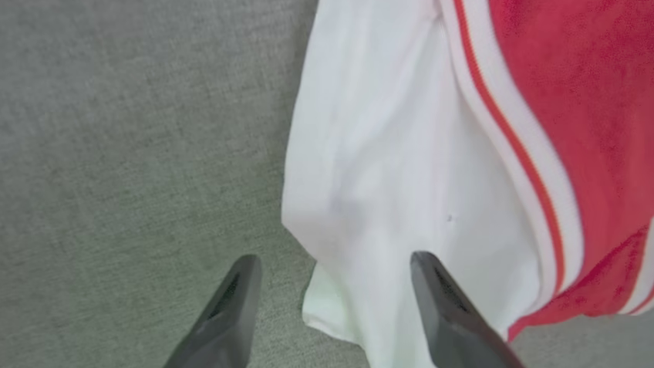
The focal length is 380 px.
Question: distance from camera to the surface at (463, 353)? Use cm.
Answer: Around 7.2 centimetres.

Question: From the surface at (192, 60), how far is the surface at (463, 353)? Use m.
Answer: Around 0.121 metres.

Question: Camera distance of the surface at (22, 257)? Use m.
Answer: Around 0.129 metres.

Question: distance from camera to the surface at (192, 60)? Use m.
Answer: Around 0.132 metres.

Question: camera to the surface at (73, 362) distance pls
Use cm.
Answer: Around 13.5 centimetres.

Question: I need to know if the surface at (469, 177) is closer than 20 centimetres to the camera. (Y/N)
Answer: Y.

